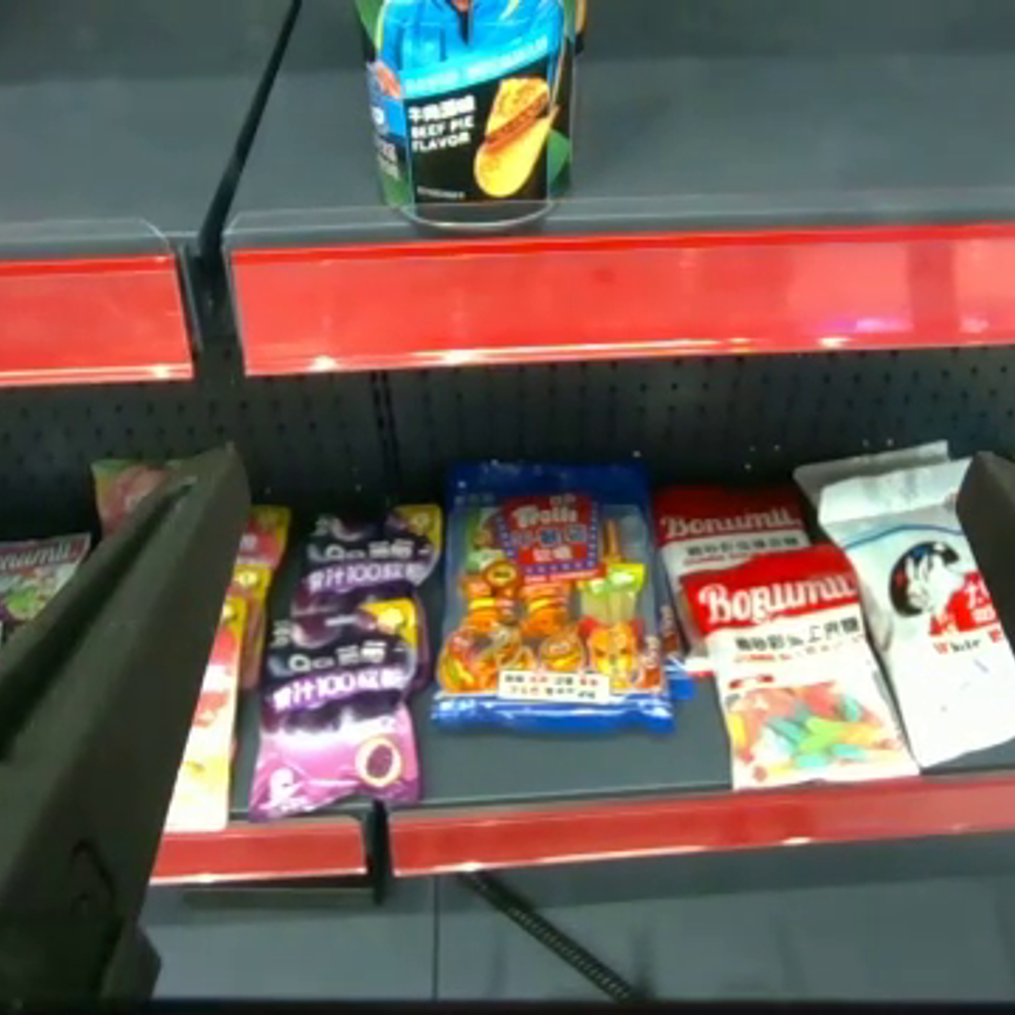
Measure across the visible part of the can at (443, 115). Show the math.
Real size ≈ 6.2 cm
Opposite edges: (373, 115), (570, 115)
Apparent size = 570 - 373 = 197 px
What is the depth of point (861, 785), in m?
0.614
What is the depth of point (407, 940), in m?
0.917
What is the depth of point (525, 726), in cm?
62.6
